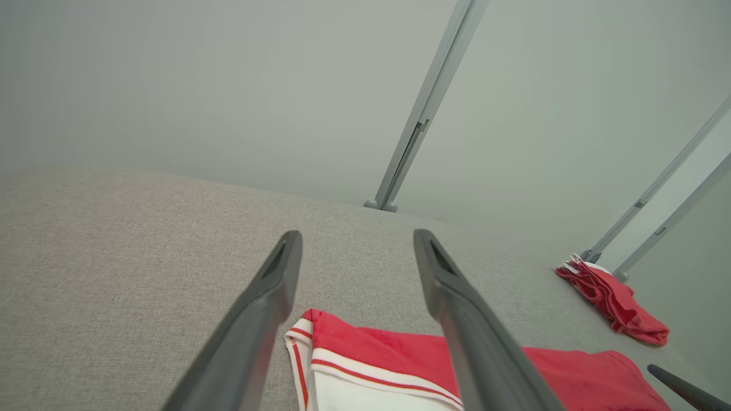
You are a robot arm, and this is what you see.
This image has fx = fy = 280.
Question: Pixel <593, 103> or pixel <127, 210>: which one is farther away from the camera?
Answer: Pixel <593, 103> is more distant.

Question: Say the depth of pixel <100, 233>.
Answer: Somewhere near 283 millimetres.

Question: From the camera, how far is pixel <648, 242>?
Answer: The depth is 1086 millimetres.

